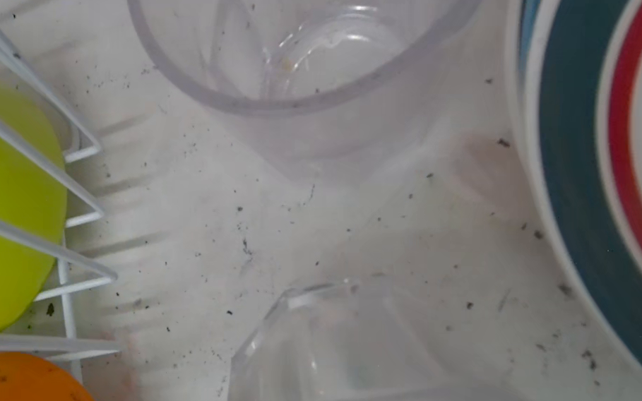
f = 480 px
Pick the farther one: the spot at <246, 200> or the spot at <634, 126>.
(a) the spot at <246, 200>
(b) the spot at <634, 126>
(a) the spot at <246, 200>

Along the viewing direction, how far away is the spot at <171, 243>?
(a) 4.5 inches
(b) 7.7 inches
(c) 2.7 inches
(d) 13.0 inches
(b) 7.7 inches

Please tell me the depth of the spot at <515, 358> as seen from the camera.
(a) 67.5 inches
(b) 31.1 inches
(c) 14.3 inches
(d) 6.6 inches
(d) 6.6 inches

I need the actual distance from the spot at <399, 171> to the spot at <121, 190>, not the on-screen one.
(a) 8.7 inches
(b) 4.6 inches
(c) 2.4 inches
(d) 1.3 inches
(b) 4.6 inches

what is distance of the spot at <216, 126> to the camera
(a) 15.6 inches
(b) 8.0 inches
(b) 8.0 inches

